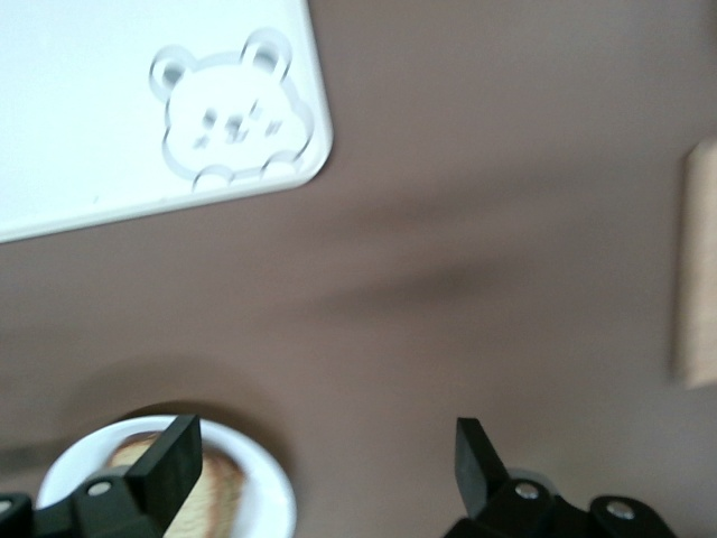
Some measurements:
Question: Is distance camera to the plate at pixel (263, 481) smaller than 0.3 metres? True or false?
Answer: False.

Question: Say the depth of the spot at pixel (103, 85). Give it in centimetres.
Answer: It's about 32 centimetres away.

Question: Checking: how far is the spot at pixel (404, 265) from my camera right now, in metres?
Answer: I'd say 0.39 metres.

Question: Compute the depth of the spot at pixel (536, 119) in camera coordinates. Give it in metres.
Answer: I'd estimate 0.36 metres.

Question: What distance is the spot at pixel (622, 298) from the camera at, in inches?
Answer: Roughly 16 inches from the viewpoint.

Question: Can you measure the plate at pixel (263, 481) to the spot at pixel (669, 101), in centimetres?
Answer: Just about 50 centimetres.

